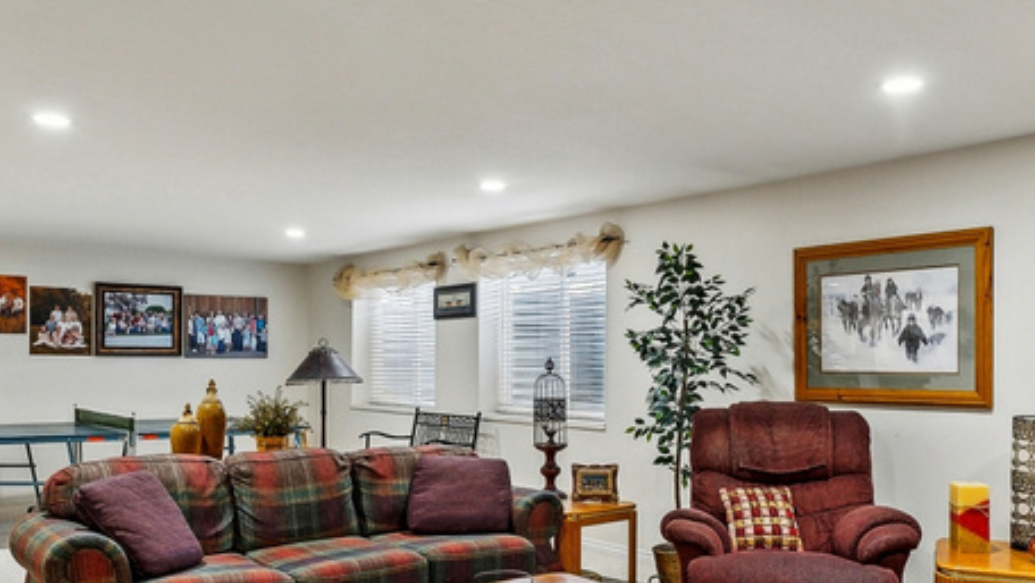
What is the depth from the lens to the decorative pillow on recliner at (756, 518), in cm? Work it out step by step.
Edge pixels: (726, 521), (796, 521)
Actual size across the line of sight ≈ 30.5 cm
Size in the image = 796 - 726 = 70 px
Focal length ≈ 980 px
Depth = focal length * actual size / size in the image = 980 * 30.5 / 70 = 427.0 cm
